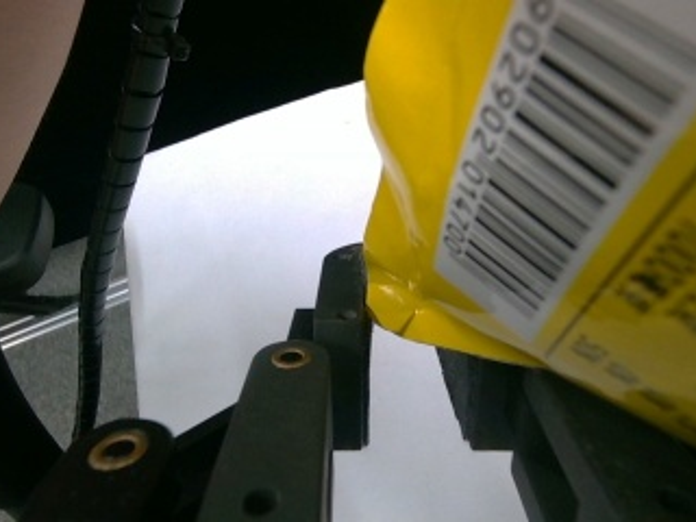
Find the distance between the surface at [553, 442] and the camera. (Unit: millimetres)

It's roughly 62 millimetres from the lens.

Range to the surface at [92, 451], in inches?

Close to 2 inches.

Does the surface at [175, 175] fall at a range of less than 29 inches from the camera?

Yes.

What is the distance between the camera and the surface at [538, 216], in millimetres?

The camera is 64 millimetres from the surface at [538, 216].

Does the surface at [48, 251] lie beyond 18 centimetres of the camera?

Yes.

